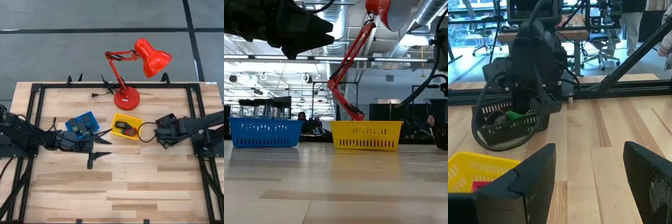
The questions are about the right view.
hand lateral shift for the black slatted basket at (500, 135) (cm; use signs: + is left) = +16.1
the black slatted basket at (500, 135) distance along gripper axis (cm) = 27.8
